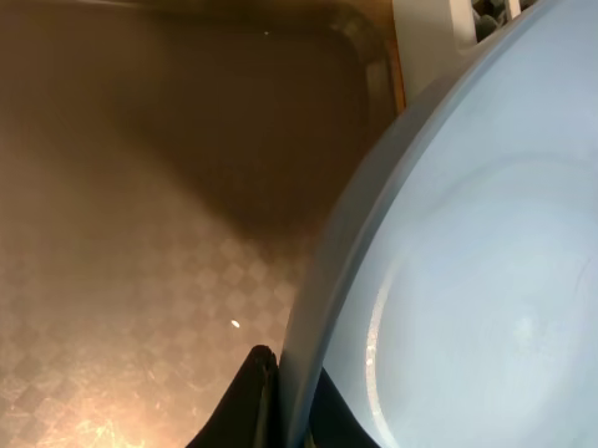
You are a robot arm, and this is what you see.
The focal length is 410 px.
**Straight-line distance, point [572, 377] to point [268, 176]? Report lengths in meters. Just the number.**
0.204

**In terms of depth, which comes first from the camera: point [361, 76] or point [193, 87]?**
point [193, 87]

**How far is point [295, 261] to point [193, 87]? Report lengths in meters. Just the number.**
0.139

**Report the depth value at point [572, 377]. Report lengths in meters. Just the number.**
0.142

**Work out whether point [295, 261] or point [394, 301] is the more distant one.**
point [295, 261]

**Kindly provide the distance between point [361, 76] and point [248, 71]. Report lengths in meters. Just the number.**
0.096

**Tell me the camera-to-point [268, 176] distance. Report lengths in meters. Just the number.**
0.287

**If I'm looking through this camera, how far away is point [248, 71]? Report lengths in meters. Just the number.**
0.287

